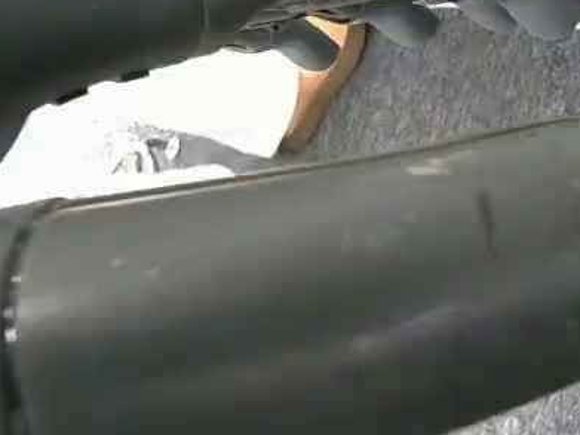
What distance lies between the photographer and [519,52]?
75.4 cm

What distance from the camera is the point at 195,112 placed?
1169 millimetres

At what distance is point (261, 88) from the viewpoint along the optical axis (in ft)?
3.387

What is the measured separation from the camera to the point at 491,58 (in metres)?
0.786
